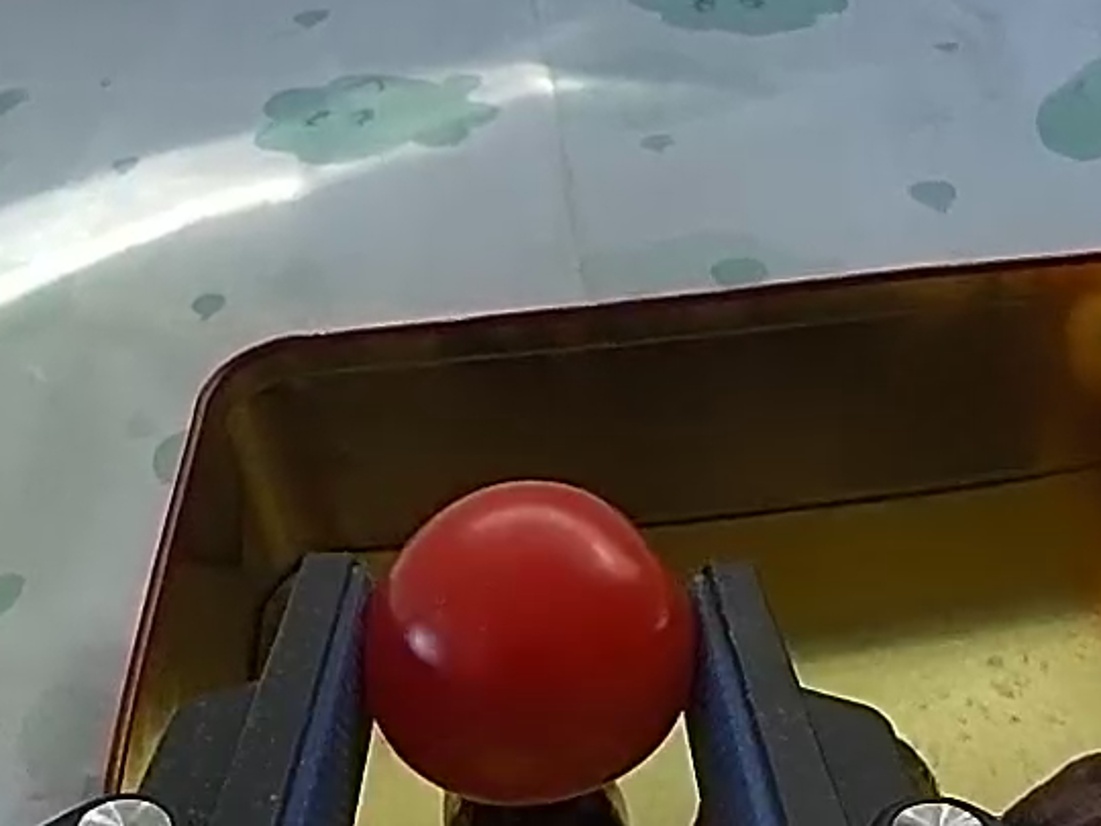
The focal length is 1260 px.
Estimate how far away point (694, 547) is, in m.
0.204
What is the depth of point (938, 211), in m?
0.281
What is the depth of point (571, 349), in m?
0.185
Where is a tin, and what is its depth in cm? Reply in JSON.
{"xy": [294, 404], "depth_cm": 18.3}
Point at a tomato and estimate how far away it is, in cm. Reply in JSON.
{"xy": [529, 635], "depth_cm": 10.4}
